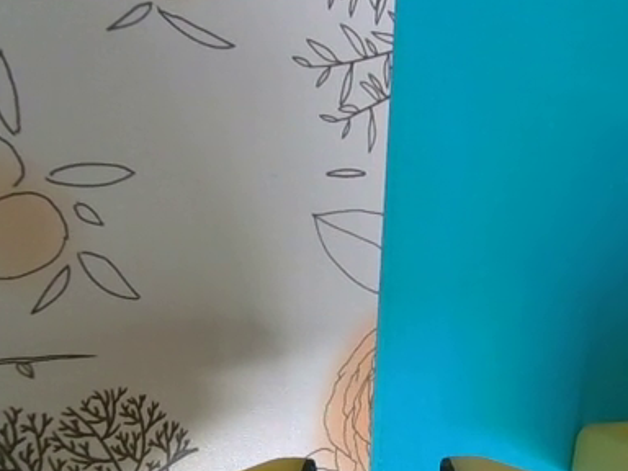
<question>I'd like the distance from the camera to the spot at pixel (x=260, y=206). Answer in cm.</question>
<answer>~10.5 cm</answer>
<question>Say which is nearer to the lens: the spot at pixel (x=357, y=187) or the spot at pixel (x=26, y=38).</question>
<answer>The spot at pixel (x=26, y=38)</answer>
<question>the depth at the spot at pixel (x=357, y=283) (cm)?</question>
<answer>~11.7 cm</answer>
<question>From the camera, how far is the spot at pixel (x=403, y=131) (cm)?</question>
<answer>~11.7 cm</answer>
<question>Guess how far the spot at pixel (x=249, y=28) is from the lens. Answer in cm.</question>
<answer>~10.0 cm</answer>
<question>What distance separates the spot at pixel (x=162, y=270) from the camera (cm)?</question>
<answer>~9.8 cm</answer>
